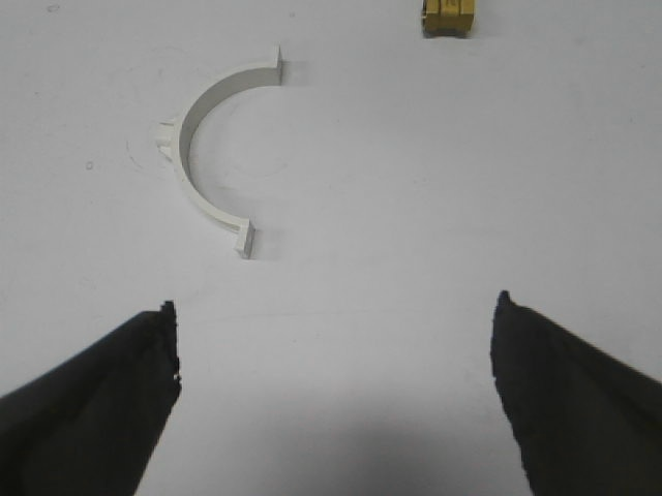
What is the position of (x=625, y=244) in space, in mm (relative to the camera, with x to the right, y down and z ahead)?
(186, 12, 324)

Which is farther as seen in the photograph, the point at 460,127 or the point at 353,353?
the point at 460,127

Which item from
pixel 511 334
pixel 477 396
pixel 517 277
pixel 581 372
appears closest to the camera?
pixel 581 372

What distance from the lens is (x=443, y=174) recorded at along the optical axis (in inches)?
13.54

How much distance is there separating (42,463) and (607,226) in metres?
0.34

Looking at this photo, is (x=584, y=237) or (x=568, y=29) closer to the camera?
(x=584, y=237)

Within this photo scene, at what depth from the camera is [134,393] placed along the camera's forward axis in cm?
9.2

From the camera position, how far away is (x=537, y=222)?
331 mm

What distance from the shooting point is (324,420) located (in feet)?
0.96

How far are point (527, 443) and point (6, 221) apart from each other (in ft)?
1.15

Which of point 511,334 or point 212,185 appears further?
point 212,185

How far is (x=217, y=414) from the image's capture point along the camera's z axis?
0.30 metres

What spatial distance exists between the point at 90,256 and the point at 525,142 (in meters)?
0.30

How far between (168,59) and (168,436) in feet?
0.86

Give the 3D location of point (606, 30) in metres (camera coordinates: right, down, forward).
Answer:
(0.204, -0.145, 0.381)

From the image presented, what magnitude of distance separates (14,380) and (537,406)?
31.4cm

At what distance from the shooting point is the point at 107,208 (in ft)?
1.11

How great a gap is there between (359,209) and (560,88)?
171 mm

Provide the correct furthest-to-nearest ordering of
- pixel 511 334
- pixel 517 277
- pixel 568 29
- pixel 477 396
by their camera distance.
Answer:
pixel 568 29
pixel 517 277
pixel 477 396
pixel 511 334

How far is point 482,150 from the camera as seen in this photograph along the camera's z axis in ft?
1.15

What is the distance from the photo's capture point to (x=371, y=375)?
0.988 ft

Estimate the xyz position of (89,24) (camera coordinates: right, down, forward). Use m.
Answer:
(-0.185, -0.153, 0.391)

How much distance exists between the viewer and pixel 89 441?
78 mm
